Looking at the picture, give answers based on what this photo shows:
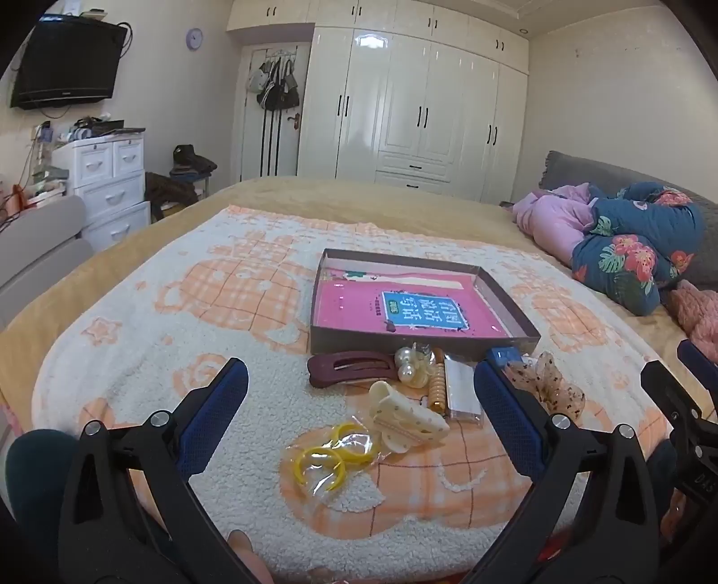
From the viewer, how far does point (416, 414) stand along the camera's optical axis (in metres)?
0.195

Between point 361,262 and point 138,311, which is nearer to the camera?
point 138,311

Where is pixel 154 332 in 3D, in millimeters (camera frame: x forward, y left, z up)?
(268, 249, -57)

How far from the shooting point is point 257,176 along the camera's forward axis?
3.080 m

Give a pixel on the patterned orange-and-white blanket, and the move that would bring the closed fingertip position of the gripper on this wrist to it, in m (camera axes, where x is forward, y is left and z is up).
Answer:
(225, 288), offset (0.255, 0.202, 0.032)

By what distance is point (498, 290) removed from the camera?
17.24 inches

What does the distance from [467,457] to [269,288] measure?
0.340 metres

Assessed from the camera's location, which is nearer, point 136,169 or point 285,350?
point 285,350

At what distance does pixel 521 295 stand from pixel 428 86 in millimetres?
2673

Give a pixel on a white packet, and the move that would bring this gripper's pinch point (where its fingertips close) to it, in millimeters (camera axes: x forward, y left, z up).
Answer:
(462, 391), offset (116, -104, -69)

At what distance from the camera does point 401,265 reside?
0.496 m

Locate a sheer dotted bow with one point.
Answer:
[550,387]

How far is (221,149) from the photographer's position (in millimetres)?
2639

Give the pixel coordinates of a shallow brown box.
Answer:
(366,340)

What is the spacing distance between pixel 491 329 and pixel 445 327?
0.079 m

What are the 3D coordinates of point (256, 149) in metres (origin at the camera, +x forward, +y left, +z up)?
(2.921, 1.237, 1.661)

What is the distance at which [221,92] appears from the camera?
2225 millimetres

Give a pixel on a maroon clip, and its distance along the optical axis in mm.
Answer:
(348, 369), 259 mm

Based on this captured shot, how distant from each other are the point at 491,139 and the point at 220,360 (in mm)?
3140

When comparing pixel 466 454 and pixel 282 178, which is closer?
pixel 466 454

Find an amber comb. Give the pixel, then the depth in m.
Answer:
(436, 387), 0.254 m

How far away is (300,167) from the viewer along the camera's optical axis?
2587 mm

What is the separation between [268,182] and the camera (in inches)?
54.19
